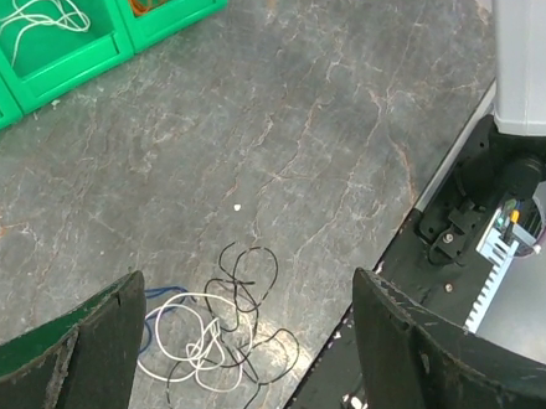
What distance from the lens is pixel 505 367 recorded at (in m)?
0.078

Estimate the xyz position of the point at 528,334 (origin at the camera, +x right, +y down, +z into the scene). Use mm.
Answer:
(281, 143, 540)

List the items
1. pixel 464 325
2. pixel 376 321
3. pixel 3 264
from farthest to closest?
1. pixel 464 325
2. pixel 3 264
3. pixel 376 321

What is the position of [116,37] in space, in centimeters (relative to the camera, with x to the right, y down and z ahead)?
(-14.7, -15.7, 45.5)

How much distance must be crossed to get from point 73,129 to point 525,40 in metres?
0.395

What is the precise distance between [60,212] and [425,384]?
1.356ft

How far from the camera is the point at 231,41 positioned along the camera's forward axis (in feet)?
1.793

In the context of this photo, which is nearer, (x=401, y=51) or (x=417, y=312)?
(x=417, y=312)

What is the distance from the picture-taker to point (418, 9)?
0.648 meters

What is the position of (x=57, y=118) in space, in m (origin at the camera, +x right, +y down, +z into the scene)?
(-0.207, -0.083, 0.461)

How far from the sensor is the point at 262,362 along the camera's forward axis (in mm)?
448

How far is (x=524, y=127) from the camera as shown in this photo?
0.433m

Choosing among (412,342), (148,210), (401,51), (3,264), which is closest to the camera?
(412,342)

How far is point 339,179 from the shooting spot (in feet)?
1.748

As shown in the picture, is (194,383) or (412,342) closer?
(412,342)

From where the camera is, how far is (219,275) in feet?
1.512

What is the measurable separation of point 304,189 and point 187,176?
123 millimetres

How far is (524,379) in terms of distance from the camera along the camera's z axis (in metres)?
0.069

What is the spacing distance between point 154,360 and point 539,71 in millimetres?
397

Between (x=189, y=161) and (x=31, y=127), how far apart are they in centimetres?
15.1

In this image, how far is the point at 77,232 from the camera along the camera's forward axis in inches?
17.09

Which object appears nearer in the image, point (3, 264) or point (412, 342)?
point (412, 342)

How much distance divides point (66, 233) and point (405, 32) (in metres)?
0.473
